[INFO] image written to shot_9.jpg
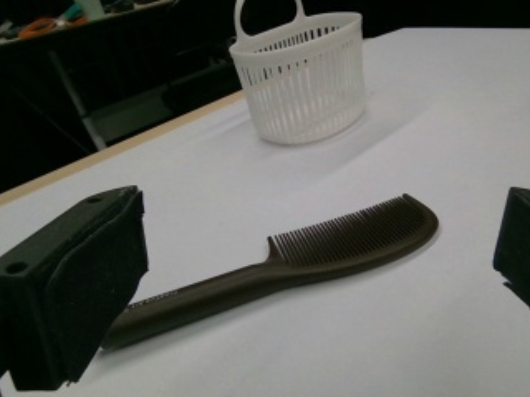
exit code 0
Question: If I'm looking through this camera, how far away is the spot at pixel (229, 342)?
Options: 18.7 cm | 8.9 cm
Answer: 18.7 cm

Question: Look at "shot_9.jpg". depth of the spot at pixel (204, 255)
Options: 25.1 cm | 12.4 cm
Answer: 25.1 cm

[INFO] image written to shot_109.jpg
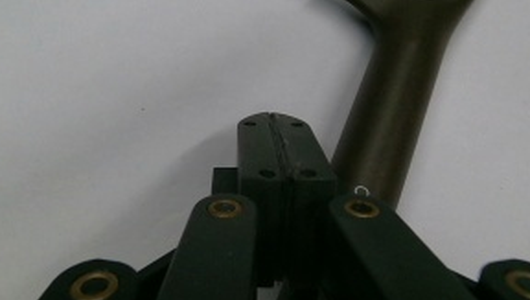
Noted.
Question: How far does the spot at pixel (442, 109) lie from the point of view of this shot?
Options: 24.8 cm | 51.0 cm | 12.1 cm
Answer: 12.1 cm

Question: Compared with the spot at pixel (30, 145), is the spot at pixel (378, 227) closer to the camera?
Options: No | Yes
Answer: Yes

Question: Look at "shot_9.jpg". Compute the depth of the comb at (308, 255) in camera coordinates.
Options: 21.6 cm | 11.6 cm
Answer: 21.6 cm

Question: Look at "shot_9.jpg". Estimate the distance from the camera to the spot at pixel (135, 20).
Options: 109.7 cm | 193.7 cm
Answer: 109.7 cm

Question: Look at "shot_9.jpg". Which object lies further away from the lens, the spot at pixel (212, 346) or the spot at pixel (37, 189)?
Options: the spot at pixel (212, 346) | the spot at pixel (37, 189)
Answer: the spot at pixel (37, 189)

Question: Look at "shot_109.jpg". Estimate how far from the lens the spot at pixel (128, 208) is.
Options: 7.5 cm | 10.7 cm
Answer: 10.7 cm

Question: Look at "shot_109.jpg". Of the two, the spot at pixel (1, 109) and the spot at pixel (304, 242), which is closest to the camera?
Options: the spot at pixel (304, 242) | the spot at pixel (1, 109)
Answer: the spot at pixel (304, 242)

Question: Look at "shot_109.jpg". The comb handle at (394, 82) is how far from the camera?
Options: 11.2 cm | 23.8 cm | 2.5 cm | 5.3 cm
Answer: 11.2 cm

